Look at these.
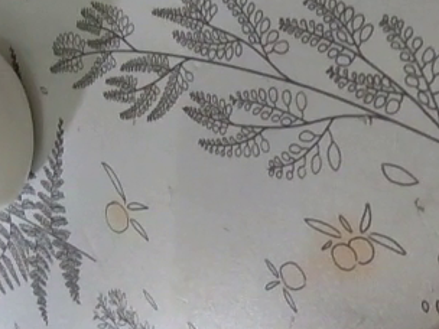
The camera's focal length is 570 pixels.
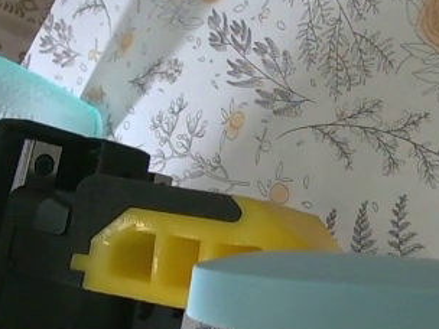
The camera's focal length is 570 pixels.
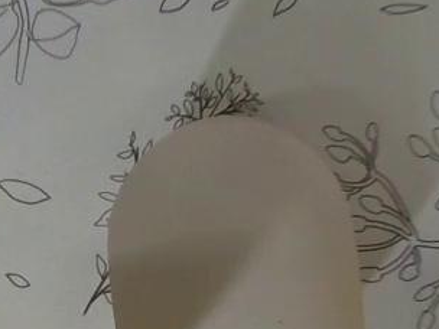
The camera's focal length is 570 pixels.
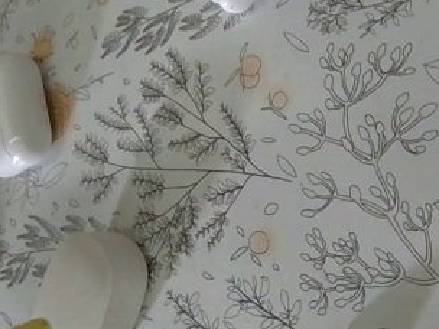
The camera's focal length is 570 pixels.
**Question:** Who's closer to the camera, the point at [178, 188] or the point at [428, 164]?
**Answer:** point at [428, 164]

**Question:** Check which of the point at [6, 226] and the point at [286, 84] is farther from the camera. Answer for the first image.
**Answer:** point at [6, 226]

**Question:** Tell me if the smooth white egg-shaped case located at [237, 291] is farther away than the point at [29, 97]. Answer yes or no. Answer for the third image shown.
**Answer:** no

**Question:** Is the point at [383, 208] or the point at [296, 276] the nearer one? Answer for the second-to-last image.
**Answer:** point at [296, 276]

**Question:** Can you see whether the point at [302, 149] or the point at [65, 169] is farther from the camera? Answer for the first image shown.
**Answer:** point at [65, 169]

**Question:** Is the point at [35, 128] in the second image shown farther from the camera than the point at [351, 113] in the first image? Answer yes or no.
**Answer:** yes

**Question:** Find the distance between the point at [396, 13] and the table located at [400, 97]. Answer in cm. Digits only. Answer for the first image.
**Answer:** 1.3

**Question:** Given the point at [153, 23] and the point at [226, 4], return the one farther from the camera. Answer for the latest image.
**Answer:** point at [153, 23]

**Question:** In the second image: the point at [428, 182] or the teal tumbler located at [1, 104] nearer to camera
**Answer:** point at [428, 182]

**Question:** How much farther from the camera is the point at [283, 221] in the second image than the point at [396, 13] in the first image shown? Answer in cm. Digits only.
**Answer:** 3.5

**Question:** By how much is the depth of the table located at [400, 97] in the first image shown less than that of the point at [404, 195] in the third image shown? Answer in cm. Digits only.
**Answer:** 2.5

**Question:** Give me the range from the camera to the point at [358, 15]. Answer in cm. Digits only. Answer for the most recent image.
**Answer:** 19.8

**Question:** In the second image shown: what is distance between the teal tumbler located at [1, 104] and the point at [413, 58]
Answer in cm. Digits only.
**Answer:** 24.4

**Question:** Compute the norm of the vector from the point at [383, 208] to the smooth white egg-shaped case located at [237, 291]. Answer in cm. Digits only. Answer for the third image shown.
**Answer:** 4.0

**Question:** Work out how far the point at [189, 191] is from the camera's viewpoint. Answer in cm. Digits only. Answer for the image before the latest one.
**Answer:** 9.0

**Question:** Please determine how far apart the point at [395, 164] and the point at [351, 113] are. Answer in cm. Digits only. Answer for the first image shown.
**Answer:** 1.1

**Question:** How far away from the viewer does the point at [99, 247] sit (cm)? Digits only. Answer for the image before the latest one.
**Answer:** 11.6

